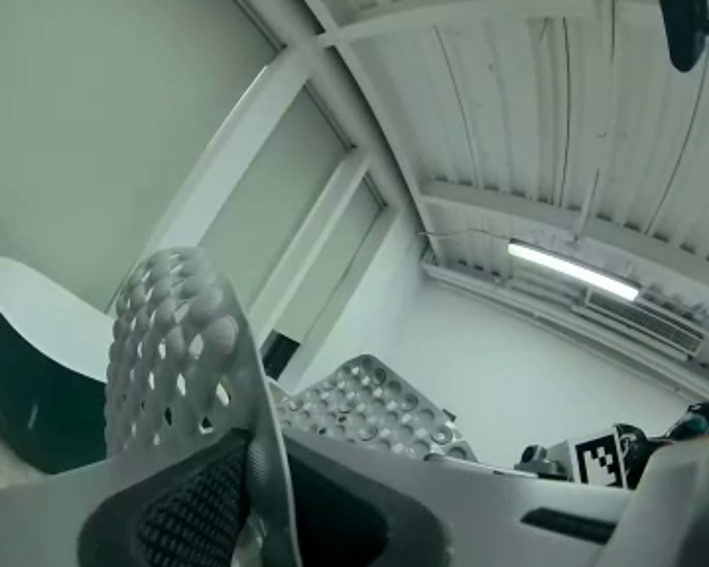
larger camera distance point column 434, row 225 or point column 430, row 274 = Point column 430, row 274.
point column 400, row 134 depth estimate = 243 cm.
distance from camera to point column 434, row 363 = 393 cm.
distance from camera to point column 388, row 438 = 32 cm.
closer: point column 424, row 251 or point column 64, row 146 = Point column 64, row 146.
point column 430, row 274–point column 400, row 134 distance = 219 cm.
